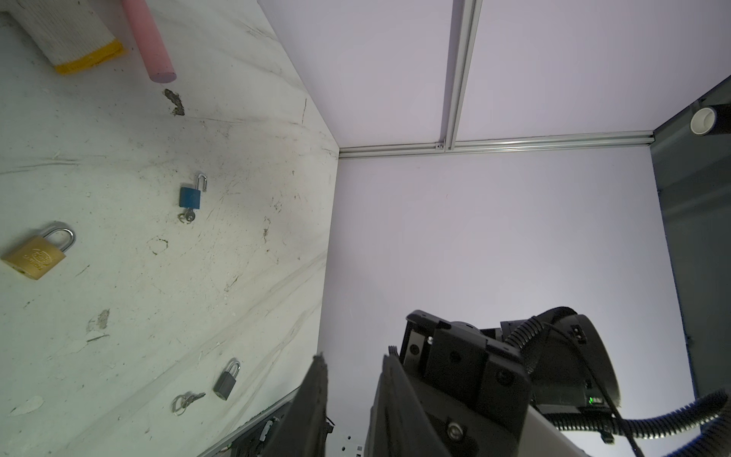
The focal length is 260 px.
**In a left-to-right mirrored copy of this picture, which half holds the blue padlock near (189, 194): left or right?**
right

**If a photographer sorted just the black padlock near (227, 379) and the smooth pink cylinder near (143, 26) into near and far layers, would the black padlock near (227, 379) go in the foreground or the background?**
the background

